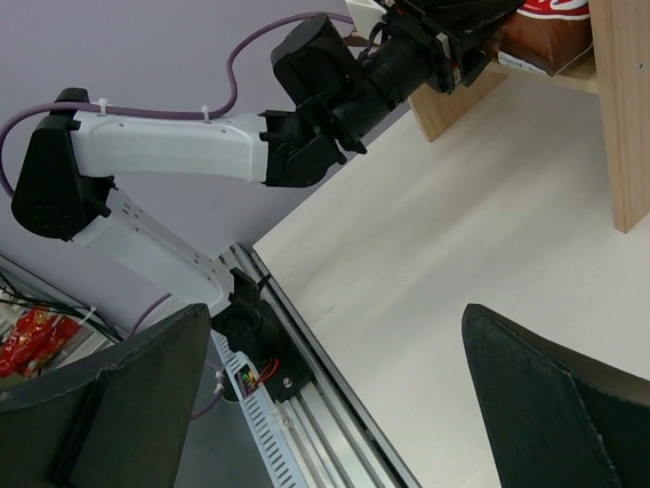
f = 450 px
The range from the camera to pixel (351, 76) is 426 mm.
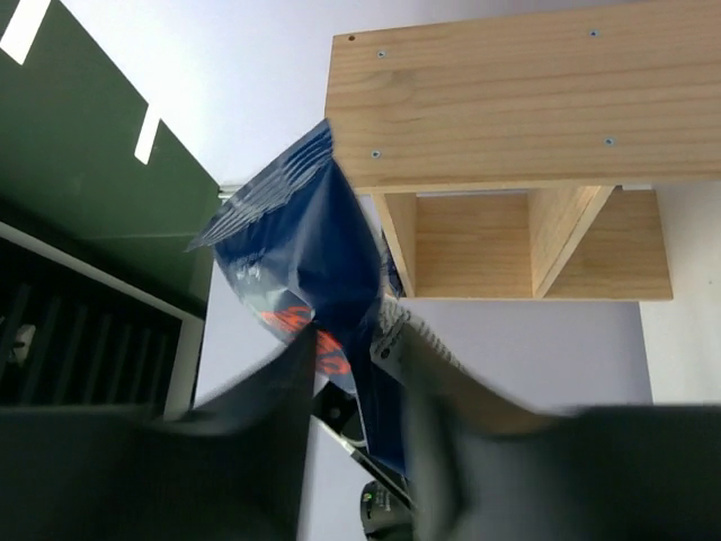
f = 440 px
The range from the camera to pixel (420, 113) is 442 mm.
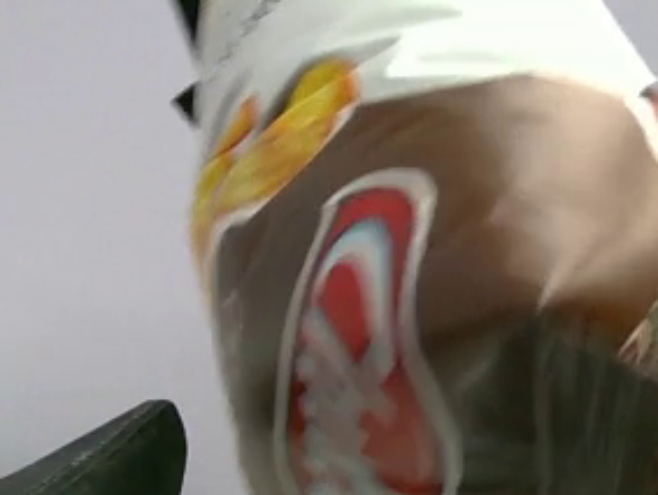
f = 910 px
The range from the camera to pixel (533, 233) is 114 mm.
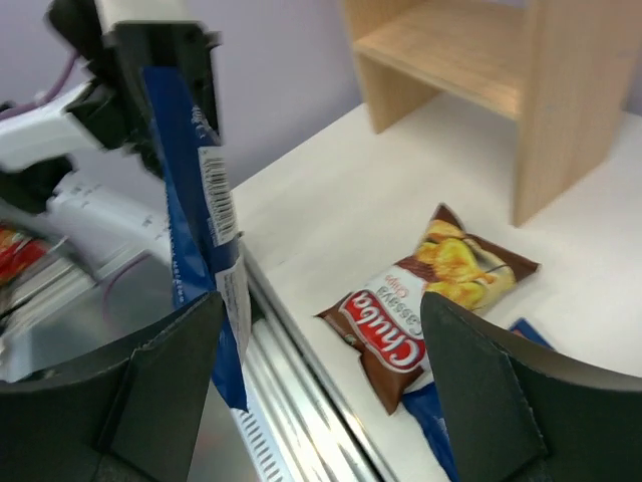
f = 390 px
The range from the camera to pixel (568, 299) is 537 mm.
